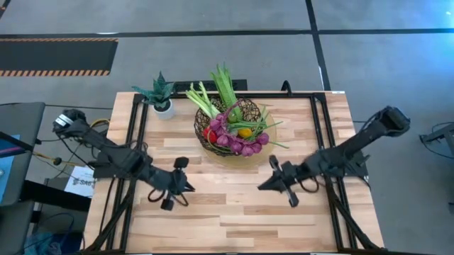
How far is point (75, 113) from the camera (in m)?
0.72
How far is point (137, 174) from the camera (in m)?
0.67
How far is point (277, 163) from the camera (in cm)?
77.6
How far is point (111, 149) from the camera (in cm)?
67.4
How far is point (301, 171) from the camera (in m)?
0.74
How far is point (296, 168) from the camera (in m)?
0.74
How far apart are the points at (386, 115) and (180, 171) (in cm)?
68.4
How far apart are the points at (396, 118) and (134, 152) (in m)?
0.81
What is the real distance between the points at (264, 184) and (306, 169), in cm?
14.4
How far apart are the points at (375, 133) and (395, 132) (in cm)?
6.0
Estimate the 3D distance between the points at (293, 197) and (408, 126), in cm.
42.3
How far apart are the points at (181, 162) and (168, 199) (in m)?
0.13
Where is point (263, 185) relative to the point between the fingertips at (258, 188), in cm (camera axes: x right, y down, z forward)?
1.6, -1.0, -0.4
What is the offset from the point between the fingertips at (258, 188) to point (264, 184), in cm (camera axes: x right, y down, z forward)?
1.8, -1.3, -0.4
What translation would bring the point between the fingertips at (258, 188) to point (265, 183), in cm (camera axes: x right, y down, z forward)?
2.3, -1.7, -0.3
